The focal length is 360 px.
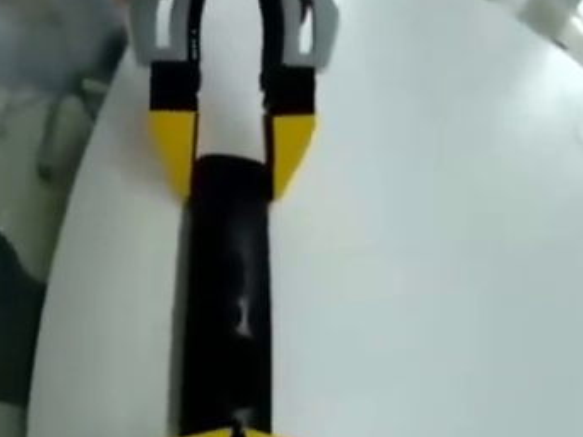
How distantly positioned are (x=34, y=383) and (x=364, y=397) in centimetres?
15.3

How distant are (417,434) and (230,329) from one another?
111 millimetres

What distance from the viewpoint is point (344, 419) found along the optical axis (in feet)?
0.481

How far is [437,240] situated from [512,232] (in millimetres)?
86

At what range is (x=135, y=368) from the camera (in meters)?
0.133

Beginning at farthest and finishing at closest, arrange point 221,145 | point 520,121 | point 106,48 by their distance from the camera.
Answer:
1. point 520,121
2. point 106,48
3. point 221,145

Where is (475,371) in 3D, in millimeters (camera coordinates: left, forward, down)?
(-110, 177, 84)

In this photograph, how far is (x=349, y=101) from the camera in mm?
258

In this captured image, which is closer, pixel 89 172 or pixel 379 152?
pixel 89 172

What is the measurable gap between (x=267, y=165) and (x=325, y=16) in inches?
3.21

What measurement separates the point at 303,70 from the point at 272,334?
0.398ft

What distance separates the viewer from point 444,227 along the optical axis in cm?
22.1

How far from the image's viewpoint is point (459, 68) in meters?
0.355

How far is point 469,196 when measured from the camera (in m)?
0.245

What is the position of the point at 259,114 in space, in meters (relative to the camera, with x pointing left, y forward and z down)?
(0.019, 0.225, -0.067)

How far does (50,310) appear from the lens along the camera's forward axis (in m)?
0.133

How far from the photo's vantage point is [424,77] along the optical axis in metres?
0.314

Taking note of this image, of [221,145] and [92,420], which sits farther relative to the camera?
[221,145]

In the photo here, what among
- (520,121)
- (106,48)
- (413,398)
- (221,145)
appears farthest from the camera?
(520,121)

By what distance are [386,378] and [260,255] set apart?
0.286ft

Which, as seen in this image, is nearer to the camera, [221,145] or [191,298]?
[191,298]

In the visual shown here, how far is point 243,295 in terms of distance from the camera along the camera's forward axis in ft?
0.484

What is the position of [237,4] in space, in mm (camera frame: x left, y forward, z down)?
(43, 301, -208)
